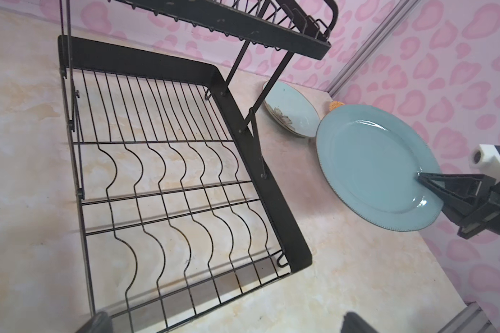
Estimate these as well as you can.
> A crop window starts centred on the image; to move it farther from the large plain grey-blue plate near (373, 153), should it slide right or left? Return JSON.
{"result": "left"}
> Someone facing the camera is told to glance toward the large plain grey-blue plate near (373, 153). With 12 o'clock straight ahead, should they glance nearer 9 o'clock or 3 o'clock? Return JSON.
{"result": "9 o'clock"}
